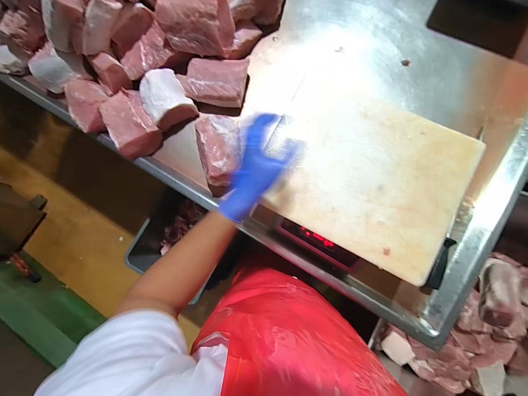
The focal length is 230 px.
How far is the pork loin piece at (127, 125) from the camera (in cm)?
62.1
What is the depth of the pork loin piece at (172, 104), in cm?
62.5
